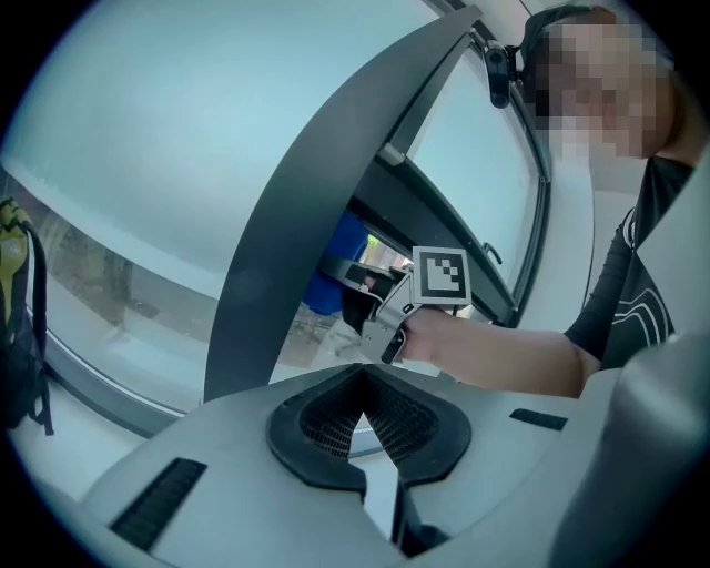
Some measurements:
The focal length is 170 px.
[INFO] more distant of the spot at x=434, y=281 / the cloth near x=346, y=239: The cloth near x=346, y=239
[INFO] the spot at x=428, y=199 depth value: 25 cm
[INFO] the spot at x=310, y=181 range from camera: 14 cm
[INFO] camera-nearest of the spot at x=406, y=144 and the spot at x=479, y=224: The spot at x=406, y=144
